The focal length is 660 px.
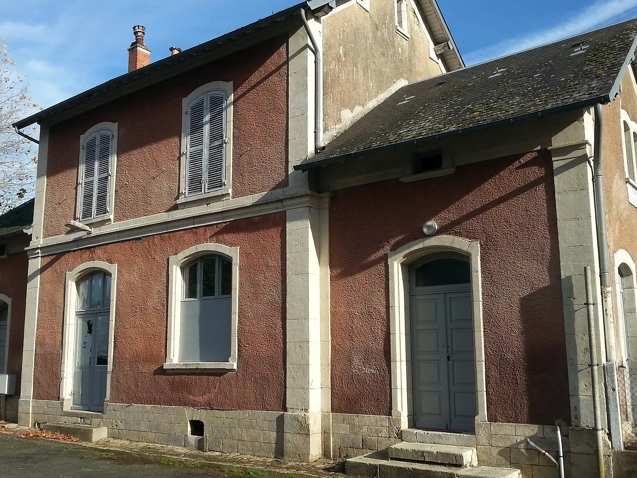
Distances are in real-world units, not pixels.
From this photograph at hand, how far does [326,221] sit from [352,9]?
13.4 feet

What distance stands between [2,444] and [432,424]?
23.7 feet

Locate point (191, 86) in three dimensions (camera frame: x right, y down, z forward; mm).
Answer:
(-2273, -2738, 11857)

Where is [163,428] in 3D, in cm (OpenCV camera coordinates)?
(-260, 317, 1115)

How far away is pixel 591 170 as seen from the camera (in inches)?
315

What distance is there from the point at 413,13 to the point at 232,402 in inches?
342

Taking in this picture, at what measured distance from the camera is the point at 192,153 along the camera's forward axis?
11.7 metres

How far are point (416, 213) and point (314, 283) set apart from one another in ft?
6.01

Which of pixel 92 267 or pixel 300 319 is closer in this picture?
pixel 300 319

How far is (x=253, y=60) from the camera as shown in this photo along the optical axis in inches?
434

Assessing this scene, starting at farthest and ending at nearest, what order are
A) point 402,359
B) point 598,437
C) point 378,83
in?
point 378,83 > point 402,359 > point 598,437

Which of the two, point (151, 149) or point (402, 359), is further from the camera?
point (151, 149)

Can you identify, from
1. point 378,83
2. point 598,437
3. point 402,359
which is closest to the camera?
point 598,437

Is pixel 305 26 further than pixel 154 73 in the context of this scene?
No

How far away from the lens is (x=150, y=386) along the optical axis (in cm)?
1145

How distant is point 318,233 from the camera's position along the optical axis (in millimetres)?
9985

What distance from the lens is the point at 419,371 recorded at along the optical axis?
362 inches

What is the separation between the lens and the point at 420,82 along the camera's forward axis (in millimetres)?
12478

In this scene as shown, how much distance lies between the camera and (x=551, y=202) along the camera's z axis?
8023 mm

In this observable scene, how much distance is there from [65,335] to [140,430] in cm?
295

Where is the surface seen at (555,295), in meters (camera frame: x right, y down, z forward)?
(2.82, 0.67, 7.86)

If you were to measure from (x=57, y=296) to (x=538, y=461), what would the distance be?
9976 millimetres

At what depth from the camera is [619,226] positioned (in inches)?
364
